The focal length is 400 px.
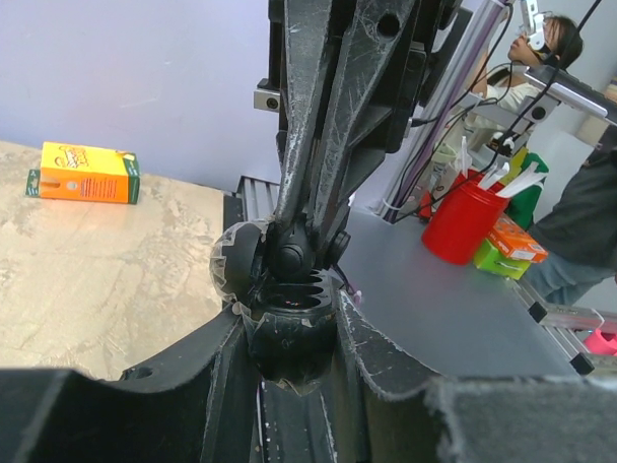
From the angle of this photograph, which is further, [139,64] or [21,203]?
[139,64]

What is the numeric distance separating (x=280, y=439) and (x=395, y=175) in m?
0.551

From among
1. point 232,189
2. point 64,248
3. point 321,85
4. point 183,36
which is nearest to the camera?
point 321,85

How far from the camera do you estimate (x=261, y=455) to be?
34.6cm

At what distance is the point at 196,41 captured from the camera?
1.956 ft

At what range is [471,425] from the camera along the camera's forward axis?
0.031 m

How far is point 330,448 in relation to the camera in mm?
364

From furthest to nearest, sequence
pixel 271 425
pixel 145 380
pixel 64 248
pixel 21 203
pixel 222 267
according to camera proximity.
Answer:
pixel 21 203 > pixel 64 248 > pixel 271 425 > pixel 222 267 > pixel 145 380

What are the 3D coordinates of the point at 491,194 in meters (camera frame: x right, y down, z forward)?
(0.317, -0.064, 0.675)

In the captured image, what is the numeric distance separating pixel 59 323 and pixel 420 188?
0.680 metres

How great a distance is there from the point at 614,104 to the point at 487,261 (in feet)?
1.103

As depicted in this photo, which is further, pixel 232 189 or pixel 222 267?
pixel 232 189

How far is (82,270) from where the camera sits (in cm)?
44.2

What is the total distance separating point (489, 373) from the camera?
0.526 m

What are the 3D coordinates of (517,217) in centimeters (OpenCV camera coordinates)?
(88.1, -5.8, 164.1)

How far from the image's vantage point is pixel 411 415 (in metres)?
0.034

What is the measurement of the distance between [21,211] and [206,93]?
314 millimetres

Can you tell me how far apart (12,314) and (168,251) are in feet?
0.599

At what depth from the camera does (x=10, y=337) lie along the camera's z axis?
1.160ft

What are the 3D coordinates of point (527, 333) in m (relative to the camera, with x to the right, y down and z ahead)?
(0.361, 0.168, 0.639)

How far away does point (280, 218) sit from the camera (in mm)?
132

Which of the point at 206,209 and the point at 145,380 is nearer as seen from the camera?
the point at 145,380

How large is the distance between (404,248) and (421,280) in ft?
0.295
